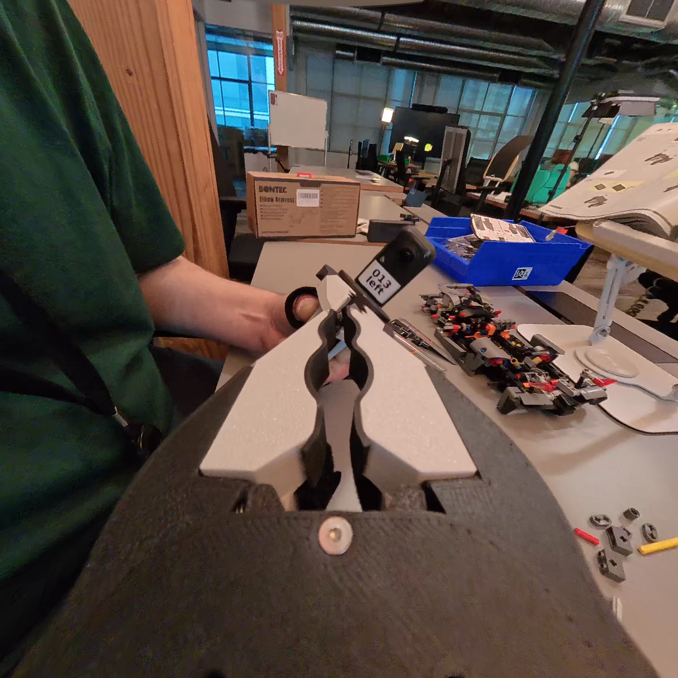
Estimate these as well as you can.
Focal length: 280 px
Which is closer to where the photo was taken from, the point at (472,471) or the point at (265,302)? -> the point at (472,471)
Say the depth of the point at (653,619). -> 18.7 cm
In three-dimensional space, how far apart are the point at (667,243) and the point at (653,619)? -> 34.7 cm
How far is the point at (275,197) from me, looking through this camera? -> 71.4 cm
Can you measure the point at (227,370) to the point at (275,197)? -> 53.7 cm
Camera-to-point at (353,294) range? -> 24.8 cm
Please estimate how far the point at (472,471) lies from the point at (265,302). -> 30.7 cm
